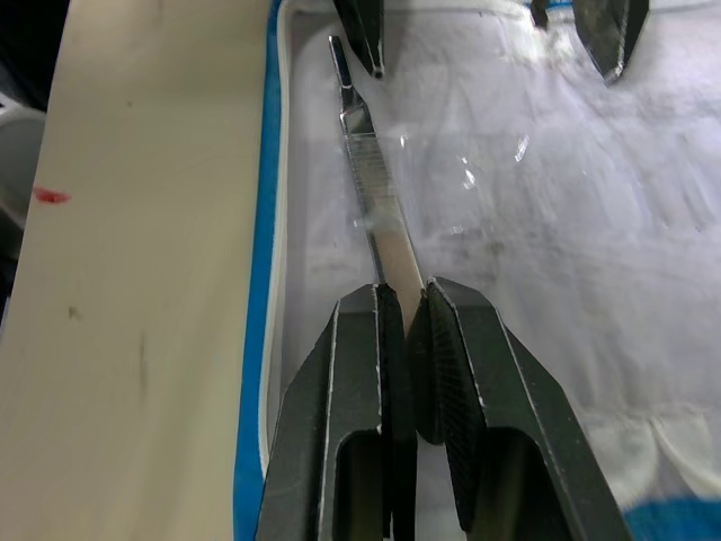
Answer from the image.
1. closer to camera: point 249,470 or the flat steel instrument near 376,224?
Point 249,470.
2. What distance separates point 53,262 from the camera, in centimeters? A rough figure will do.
Approx. 10 centimeters.
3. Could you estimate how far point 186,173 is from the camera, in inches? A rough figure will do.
Approx. 4 inches.
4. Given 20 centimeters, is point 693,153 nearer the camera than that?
Yes.
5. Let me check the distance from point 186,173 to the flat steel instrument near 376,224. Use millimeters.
Approx. 51 millimeters.
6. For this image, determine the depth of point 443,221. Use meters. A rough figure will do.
Approx. 0.11 meters.
